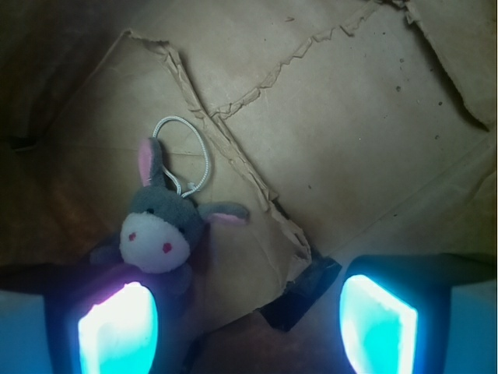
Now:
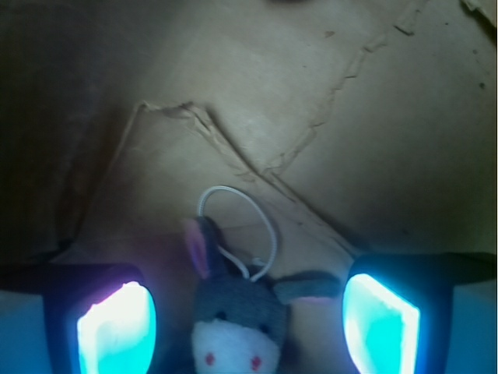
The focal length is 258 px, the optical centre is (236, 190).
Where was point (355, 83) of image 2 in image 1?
[299, 63]
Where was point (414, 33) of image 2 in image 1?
[354, 35]
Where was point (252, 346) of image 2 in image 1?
[168, 235]
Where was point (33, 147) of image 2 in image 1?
[31, 44]
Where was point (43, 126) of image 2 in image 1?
[43, 30]
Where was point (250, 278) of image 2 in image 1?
[181, 194]
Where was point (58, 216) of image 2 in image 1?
[34, 110]
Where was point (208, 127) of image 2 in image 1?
[177, 65]
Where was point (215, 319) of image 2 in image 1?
[144, 212]
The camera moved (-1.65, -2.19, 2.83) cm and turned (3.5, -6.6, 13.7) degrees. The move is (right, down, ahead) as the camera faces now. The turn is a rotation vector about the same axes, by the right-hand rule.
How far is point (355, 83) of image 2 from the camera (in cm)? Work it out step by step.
Same point in image 1: (299, 63)
Lens distortion: small
Without the rotation = (299, 63) rotated by (-3.5, 6.6, -13.7) degrees = (298, 64)
Disparity in x = 298 - 355 = -57 px
Pixels from centre = 298 - 236 = 62 px
Depth = (focal length * move right - pixels from centre * move ahead) / disparity = (258 * (-1.65) - 62 * 2.83) / (-57) = (-425.7 - 175.46) / (-57) = -601.16 / (-57) = 10.5 cm
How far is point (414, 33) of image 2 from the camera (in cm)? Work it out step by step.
Same point in image 1: (354, 35)
Lens distortion: too large to triangulate
Estimated depth: about 9.2 cm
